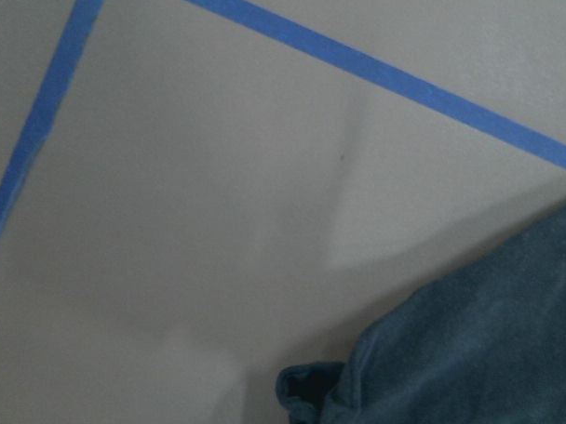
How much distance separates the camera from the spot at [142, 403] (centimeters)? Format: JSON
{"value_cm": 17.4}

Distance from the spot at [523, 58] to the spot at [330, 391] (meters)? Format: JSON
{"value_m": 0.168}

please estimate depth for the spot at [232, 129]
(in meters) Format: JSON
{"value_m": 0.178}

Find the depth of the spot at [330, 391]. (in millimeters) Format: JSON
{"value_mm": 180}

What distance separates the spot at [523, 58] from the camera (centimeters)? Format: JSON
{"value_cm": 19.2}

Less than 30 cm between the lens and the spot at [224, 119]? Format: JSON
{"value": true}

